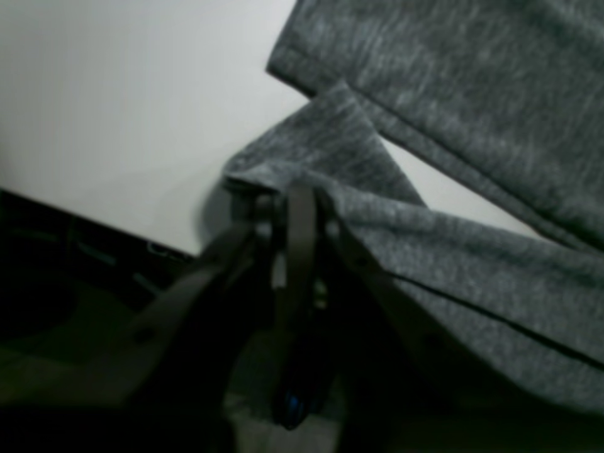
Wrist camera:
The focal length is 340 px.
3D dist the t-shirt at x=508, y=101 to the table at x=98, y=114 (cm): 15.3
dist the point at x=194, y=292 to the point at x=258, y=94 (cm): 7.8
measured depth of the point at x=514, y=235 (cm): 14.5
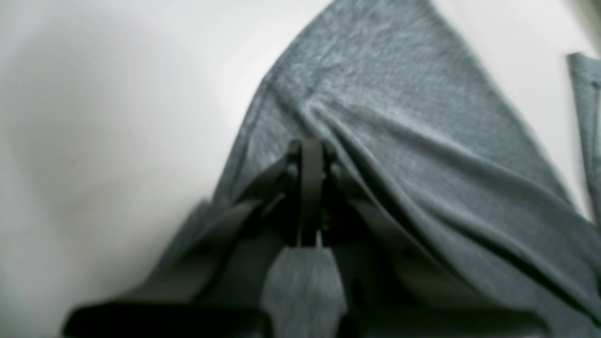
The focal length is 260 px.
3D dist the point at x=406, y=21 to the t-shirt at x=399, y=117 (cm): 9.3
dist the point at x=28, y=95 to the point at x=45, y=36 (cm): 3.5
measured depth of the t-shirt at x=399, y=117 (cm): 21.7
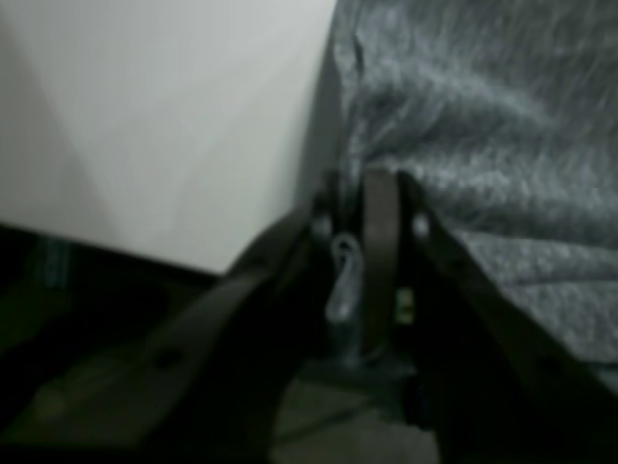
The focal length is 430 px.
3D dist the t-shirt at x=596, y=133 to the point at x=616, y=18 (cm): 3.8
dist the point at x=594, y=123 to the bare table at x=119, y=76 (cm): 16.5
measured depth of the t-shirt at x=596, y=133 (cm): 13.9
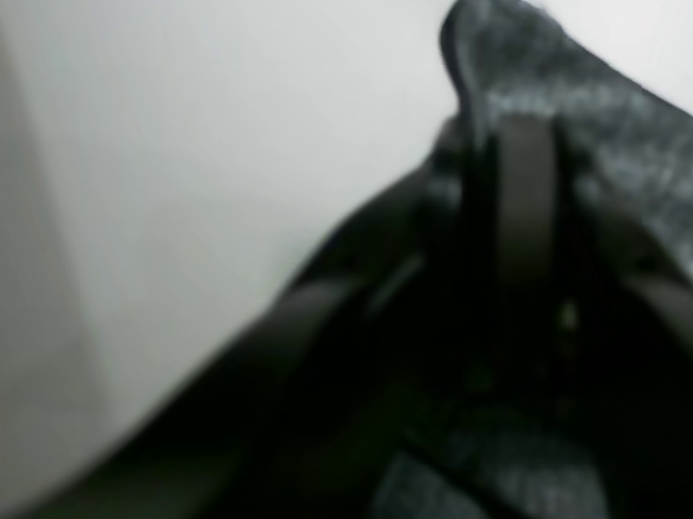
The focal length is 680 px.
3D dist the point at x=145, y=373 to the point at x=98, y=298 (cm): 2.3
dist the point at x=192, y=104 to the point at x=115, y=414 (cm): 8.2
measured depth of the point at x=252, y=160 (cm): 19.0
